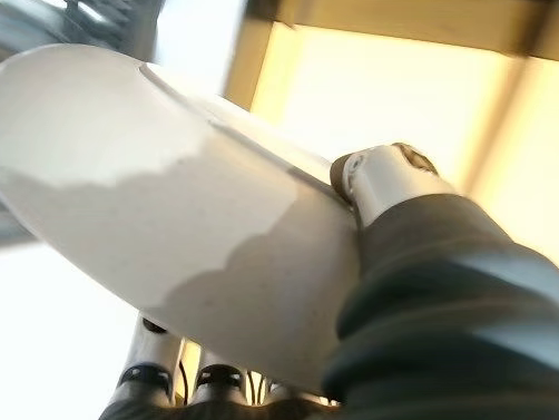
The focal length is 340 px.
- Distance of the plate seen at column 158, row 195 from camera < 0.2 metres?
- Yes.
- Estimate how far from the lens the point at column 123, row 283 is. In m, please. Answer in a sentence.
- Along the camera's viewing axis, the point at column 123, row 283 is 0.074 metres out.
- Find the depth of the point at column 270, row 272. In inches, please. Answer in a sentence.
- The point at column 270, row 272 has a depth from the camera of 3.1 inches.
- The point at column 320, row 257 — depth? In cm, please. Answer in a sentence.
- The camera sees the point at column 320, row 257 at a depth of 8.4 centimetres.
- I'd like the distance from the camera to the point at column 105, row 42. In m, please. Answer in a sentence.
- From where the picture was taken, the point at column 105, row 42 is about 0.253 metres away.
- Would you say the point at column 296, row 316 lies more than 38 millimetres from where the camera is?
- Yes.
